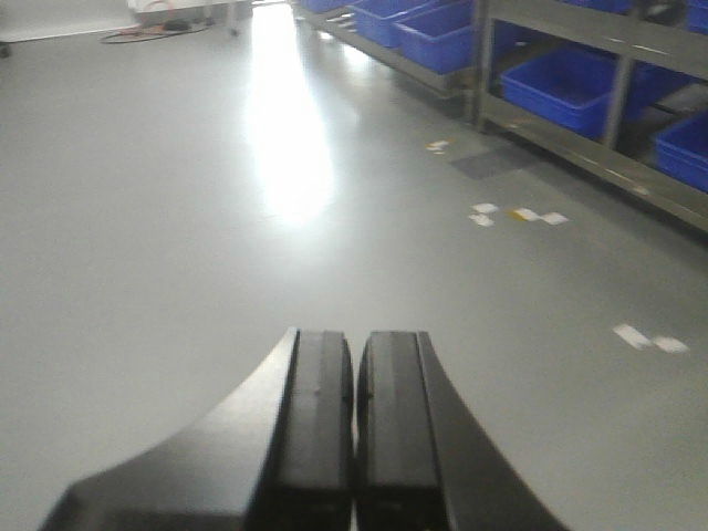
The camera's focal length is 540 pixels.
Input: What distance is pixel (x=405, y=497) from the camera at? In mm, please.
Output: 77 millimetres
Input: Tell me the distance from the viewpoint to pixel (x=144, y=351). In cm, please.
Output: 137.2 centimetres
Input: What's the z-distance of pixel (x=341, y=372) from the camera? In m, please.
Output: 0.107 metres
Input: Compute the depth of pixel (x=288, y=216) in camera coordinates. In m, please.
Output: 1.849 metres
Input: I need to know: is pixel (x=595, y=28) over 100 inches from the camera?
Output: nope
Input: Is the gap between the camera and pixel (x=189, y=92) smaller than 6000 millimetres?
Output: yep
